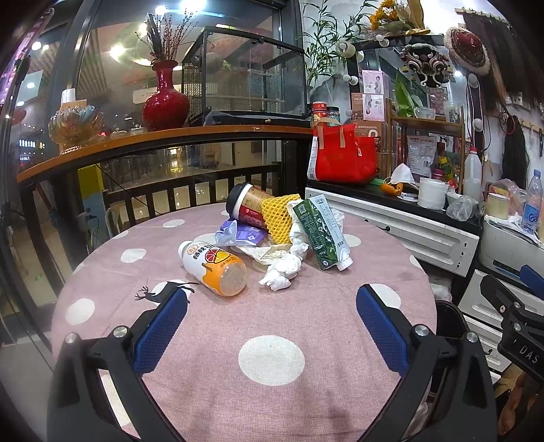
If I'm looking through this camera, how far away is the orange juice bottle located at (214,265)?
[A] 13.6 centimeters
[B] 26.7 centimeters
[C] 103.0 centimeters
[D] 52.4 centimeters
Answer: B
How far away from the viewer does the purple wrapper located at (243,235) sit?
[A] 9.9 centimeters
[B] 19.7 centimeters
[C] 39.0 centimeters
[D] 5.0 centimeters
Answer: C
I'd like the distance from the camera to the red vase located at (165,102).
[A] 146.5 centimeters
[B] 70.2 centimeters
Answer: B
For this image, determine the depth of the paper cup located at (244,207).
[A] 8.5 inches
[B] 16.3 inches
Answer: B
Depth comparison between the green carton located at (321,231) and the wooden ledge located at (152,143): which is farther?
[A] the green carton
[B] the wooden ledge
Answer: B
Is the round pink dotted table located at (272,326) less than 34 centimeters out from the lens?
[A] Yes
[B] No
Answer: A
